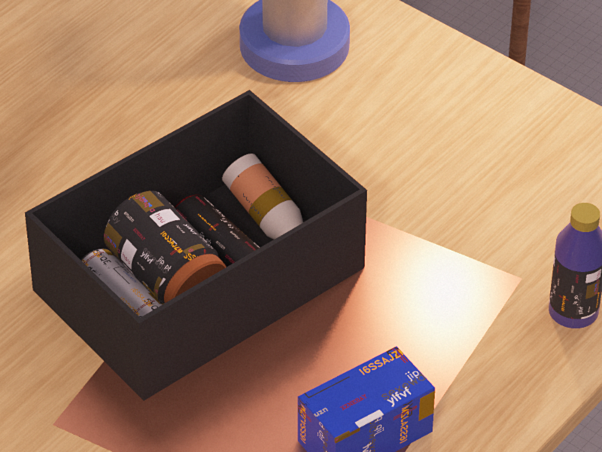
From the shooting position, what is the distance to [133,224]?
8.547ft

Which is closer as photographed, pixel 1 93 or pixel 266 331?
pixel 266 331

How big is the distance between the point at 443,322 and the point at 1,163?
0.55m

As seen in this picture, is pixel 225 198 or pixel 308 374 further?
pixel 225 198

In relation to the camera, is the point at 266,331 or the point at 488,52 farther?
the point at 488,52

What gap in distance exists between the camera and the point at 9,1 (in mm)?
3032

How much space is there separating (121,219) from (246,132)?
232mm

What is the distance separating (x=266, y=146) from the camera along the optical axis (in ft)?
9.08

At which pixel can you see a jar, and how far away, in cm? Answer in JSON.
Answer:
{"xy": [159, 245], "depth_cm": 258.6}

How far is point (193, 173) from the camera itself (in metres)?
2.76

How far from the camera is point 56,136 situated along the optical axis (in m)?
2.87

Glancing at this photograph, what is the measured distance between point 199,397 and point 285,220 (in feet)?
0.77

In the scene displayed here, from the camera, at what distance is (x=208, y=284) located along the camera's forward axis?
2.55m

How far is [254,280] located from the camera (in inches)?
102.39

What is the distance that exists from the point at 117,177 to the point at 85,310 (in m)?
0.16

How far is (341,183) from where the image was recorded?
266.9cm

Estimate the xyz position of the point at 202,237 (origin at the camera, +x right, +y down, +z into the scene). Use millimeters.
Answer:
(-102, 12, 2613)

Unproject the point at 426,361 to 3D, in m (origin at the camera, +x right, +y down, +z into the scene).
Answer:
(0.132, 0.142, 2.635)
